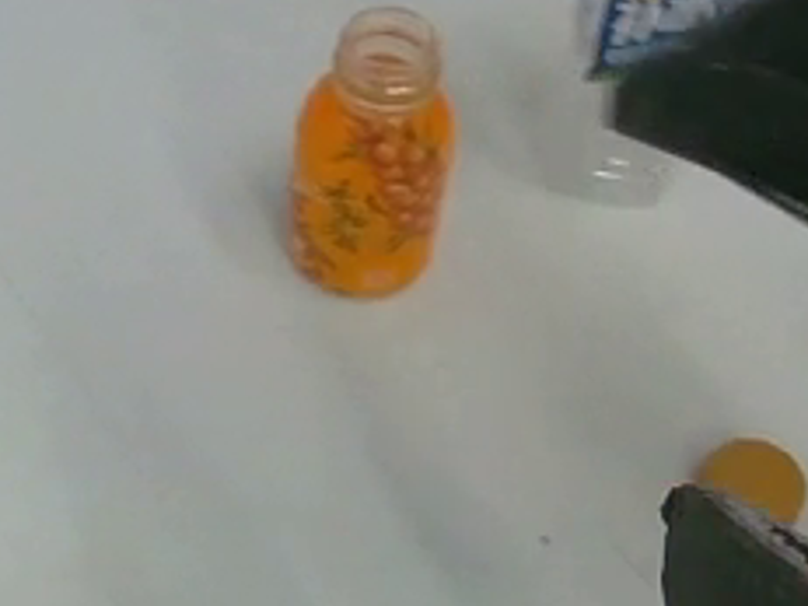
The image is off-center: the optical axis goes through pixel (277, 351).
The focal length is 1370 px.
Q: Find the small orange bottle in the camera frame (x right, y up, z forward) and report its coordinates in centimetres.
A: (3.8, 8.7, 50.6)
